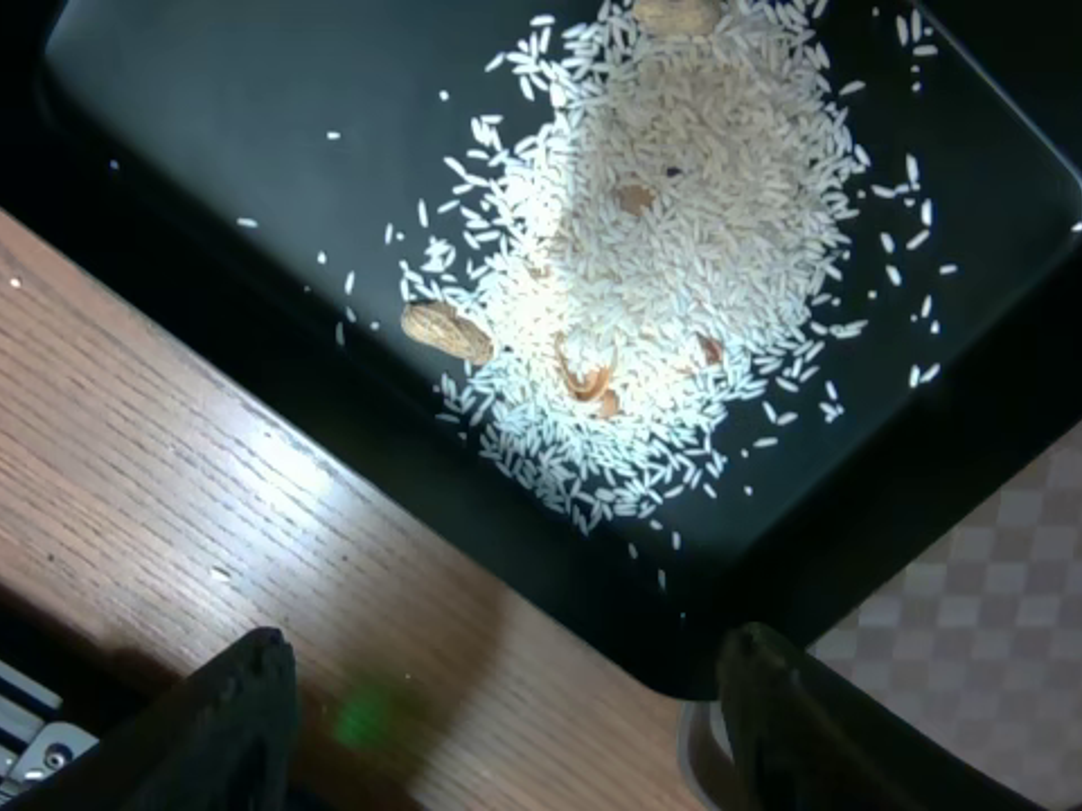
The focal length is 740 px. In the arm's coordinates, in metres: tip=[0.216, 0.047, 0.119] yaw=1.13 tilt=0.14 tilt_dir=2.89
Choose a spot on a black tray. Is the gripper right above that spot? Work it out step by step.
Black tray: at (138, 134)
Where the gripper would land: (511, 385)
Gap right in the picture: about -0.104 m
Gap up in the picture: about 0.069 m
Picture right, in the arm's axes = (cos(yaw), sin(yaw)) = (cos(1.13), sin(1.13)) = (0.427, 0.904)
Picture up, in the arm's axes = (-sin(yaw), cos(yaw)) = (-0.904, 0.427)
Move = gap right * picture right + gap up * picture up = -0.104 * (0.427, 0.904) + 0.069 * (-0.904, 0.427) = (-0.107, -0.065) m
New position = tip + move = (0.216, 0.047) + (-0.107, -0.065) = (0.109, -0.018) m
Distance to move = sqrt((-0.107)^2 + (-0.065)^2) = 0.125 m
Lined up (within 0.02 m)? 0.125 >= 0.02, so no
